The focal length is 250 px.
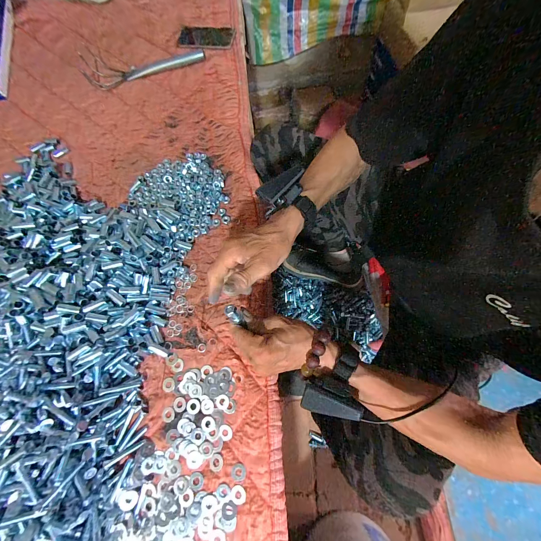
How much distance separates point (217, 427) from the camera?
385 mm

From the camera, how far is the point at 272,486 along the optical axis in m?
0.358

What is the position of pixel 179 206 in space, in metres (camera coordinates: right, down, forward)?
(-0.184, -0.129, 0.505)

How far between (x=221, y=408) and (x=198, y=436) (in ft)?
0.160

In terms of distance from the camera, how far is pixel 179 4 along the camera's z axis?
0.720 metres

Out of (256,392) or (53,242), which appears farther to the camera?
(53,242)

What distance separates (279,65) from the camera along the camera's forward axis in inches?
40.32

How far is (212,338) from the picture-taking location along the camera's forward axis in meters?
0.427

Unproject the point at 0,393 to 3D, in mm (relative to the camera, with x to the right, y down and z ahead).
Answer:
(-395, 180, 366)

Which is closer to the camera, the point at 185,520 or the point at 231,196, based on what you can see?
the point at 185,520

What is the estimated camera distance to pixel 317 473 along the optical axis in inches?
30.09

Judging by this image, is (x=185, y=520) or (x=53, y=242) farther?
(x=53, y=242)

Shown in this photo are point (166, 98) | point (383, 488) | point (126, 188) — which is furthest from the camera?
point (166, 98)

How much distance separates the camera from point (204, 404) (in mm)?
395

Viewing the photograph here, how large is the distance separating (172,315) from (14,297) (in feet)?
0.805

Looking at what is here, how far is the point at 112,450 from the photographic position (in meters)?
0.369

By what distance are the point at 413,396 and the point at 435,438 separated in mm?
45

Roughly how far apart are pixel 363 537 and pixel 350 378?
60.8 centimetres

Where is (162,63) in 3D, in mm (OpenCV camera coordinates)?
(-281, -538, 653)

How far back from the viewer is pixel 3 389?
367 millimetres

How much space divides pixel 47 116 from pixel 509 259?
100.3cm

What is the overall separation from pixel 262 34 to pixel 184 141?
2.184 feet

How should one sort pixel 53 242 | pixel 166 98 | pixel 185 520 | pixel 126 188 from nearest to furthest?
pixel 185 520, pixel 53 242, pixel 126 188, pixel 166 98
